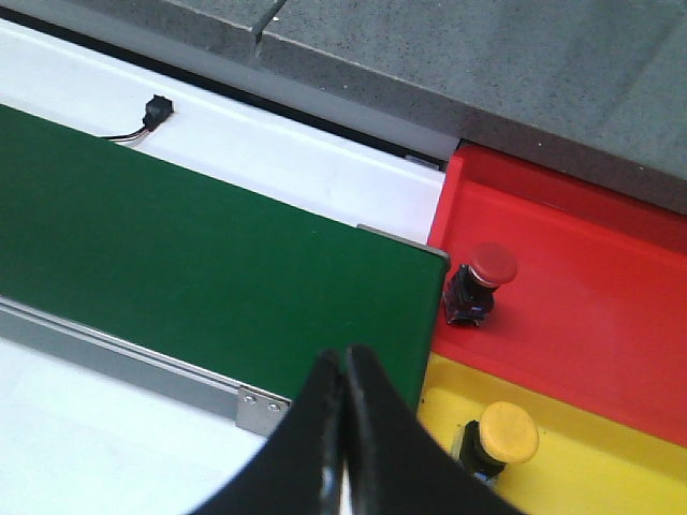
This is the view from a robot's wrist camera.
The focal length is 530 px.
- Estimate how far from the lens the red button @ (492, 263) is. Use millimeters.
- 405 millimeters
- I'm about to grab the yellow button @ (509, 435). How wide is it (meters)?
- 0.036 meters
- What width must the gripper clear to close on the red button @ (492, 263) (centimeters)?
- 3.7 centimeters
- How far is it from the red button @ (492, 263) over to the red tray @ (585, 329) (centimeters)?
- 14.4 centimeters
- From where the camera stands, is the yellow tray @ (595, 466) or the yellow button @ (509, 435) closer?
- The yellow button
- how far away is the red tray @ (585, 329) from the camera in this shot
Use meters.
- 0.480 meters
